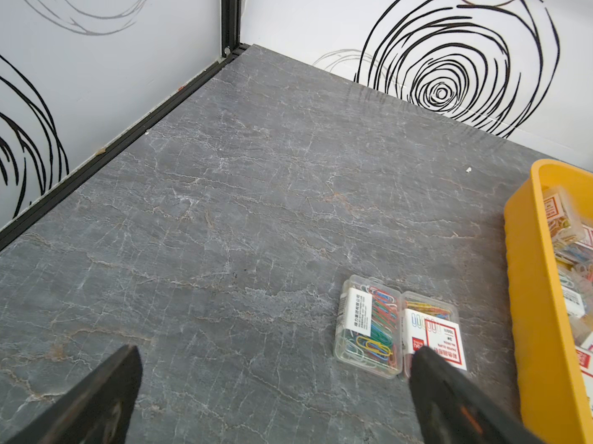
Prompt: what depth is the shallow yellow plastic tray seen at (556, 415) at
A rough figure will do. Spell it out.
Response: nineteen centimetres

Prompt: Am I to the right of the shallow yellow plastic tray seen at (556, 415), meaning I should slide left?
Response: no

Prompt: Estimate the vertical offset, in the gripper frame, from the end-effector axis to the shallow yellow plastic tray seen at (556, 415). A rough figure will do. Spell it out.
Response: down: twelve centimetres

